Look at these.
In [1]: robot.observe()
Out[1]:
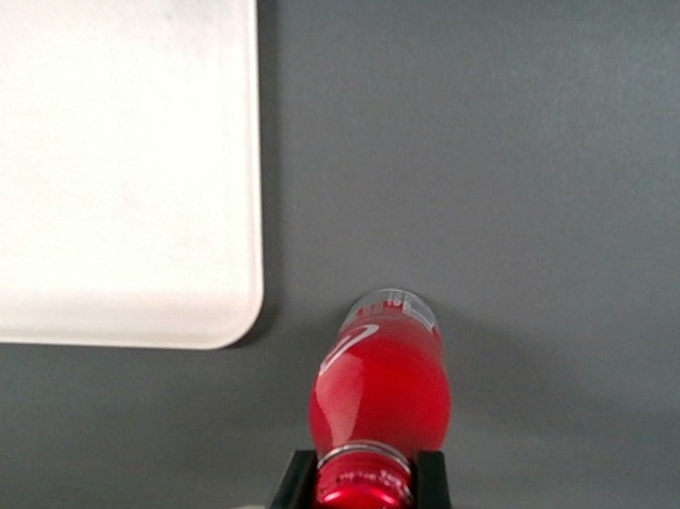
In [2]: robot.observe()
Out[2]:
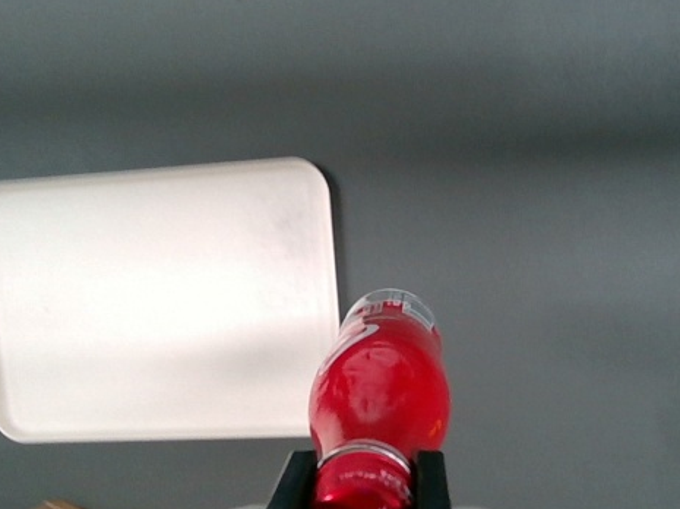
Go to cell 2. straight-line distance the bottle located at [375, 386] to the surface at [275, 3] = 473mm
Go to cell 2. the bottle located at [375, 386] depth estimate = 175mm
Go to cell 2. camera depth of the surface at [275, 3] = 552mm
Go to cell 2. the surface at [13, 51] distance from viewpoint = 601mm
